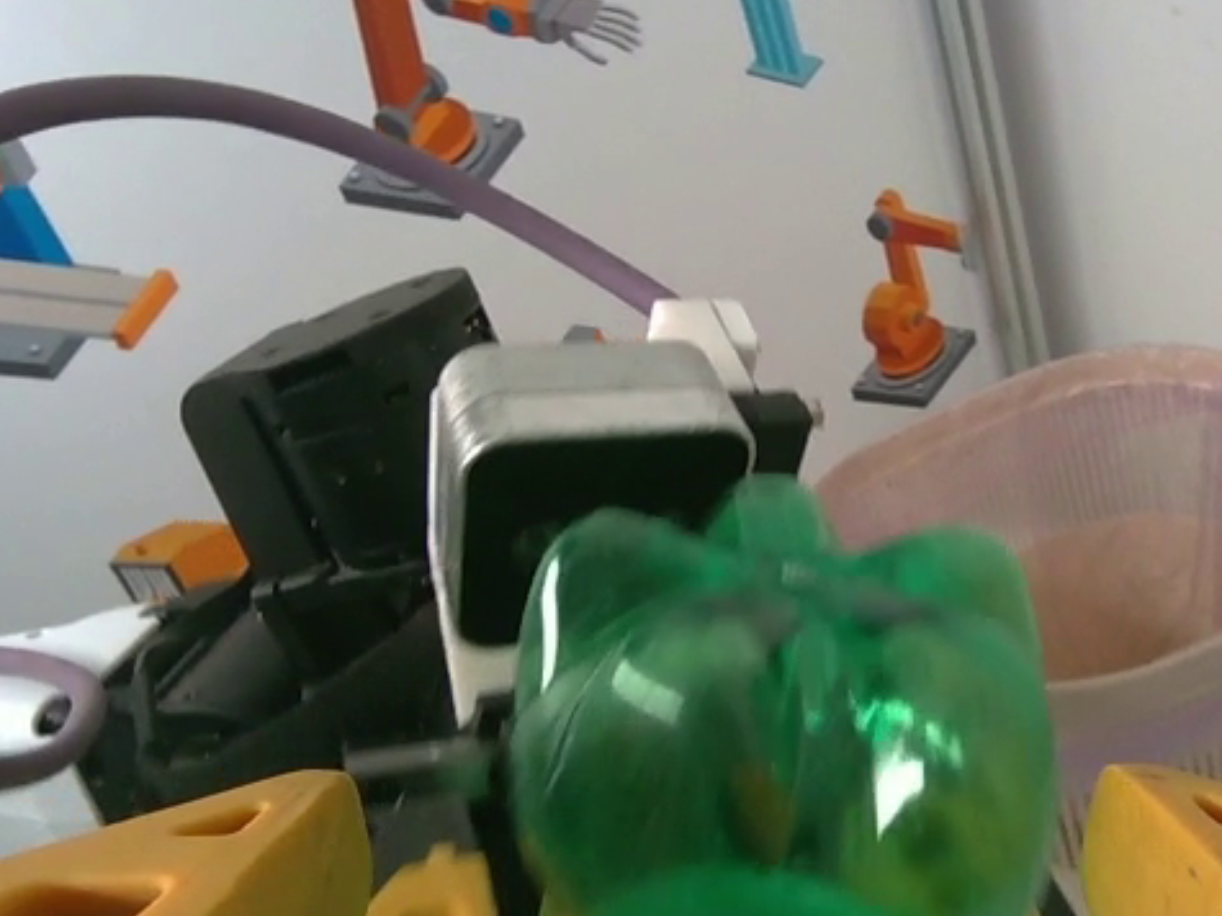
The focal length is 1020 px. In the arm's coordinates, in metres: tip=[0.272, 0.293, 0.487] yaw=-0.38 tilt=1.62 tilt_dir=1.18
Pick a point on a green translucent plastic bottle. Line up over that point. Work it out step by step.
Green translucent plastic bottle: at (783, 737)
Going straight down, the gripper lands at: (726, 820)
Error right in the image ≈ 0.008 m
Error up in the image ≈ 0.002 m
Image right, in the arm's axes = (cos(yaw), sin(yaw)) = (cos(-0.38), sin(-0.38)) = (0.929, -0.371)
Image up, in the arm's axes = (-sin(yaw), cos(yaw)) = (0.371, 0.929)
Move = error right * image right + error up * image up = 0.008 * (0.929, -0.371) + 0.002 * (0.371, 0.929) = (0.008, -0.001) m
Goal = tip + move = (0.272, 0.293) + (0.008, -0.001) = (0.280, 0.292) m
Length of the move = sqrt(0.008^2 + (-0.001)^2) = 0.008 m
Already lined up (within 0.02 m)? 0.008 < 0.02, so yes
